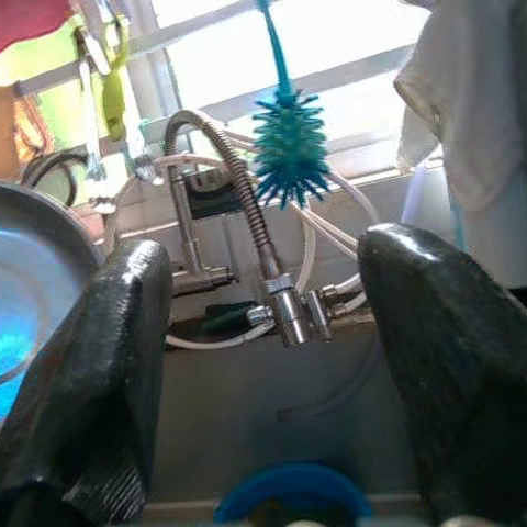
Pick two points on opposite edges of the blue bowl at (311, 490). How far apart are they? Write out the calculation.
True span ≈ 14.4 cm
Opposite edges: (230, 493), (357, 489)
Span in the image = √((357 - 230)² + (493 - 489)²) = 127 px
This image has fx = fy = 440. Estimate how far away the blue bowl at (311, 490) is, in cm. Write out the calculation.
Distance = focal length · true span / span in the image = 440 · 14.4 / 127 = 49.9 cm
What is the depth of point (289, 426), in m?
0.508
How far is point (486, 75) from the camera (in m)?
0.312
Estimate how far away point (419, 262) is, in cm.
7.4
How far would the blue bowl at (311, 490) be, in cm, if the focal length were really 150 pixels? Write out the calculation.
Distance = focal length · true span / span in the image = 150 · 14.4 / 127 = 17.0 cm
